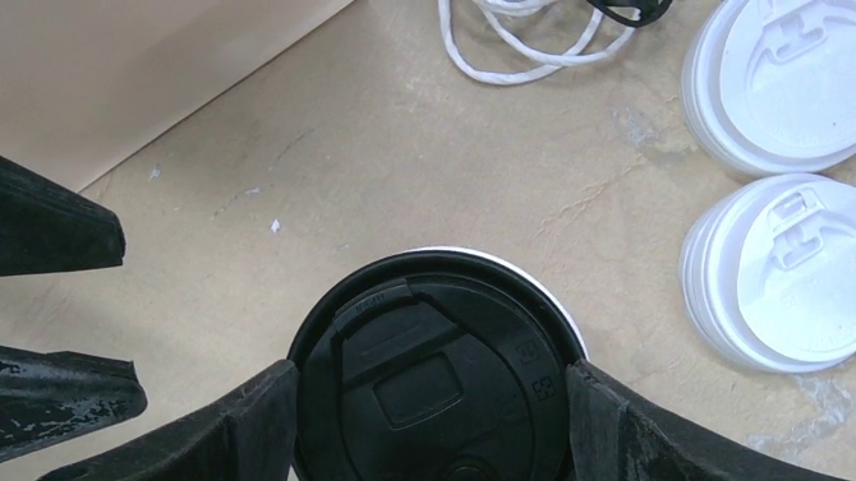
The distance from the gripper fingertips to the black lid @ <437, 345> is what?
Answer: That's about 0.9 cm.
